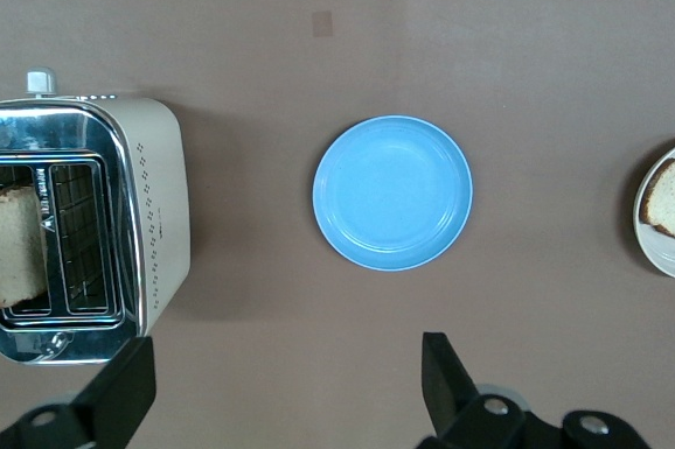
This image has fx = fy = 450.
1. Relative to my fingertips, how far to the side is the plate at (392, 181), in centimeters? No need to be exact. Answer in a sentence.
Relative to the jaws, the side-to-side position of the plate at (392, 181) is 10 cm to the right.
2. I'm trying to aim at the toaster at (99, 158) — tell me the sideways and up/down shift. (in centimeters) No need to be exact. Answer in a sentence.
To point right at the toaster, I need to shift 18 cm to the left and 6 cm up.
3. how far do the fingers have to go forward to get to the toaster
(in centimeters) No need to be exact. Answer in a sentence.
The along-axis distance from the fingertips to the toaster works out to 23 cm.
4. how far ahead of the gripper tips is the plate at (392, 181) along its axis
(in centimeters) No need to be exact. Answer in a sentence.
The gripper's remaining advance to be level with the plate at (392, 181) is 41 cm.
